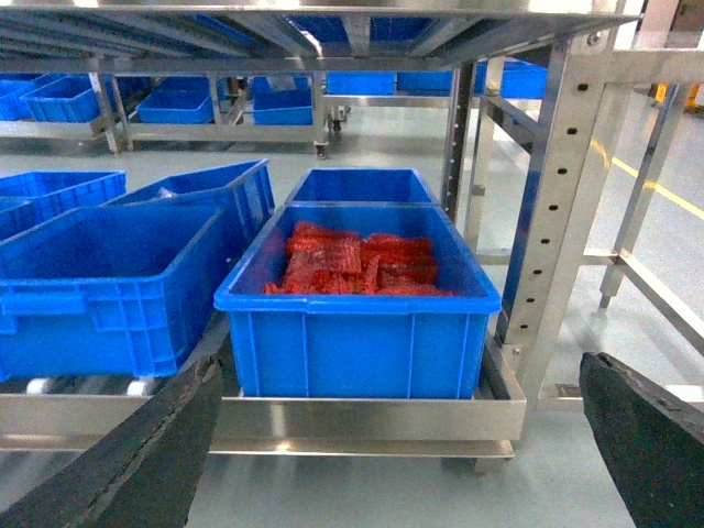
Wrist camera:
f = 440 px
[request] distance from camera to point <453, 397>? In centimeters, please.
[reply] 61 centimeters
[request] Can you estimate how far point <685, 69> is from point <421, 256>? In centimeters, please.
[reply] 51 centimeters
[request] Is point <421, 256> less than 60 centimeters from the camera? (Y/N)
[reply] N
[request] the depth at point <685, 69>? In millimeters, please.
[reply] 528 millimeters
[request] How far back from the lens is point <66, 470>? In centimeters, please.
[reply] 7 centimeters
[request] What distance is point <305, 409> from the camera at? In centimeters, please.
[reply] 60 centimeters
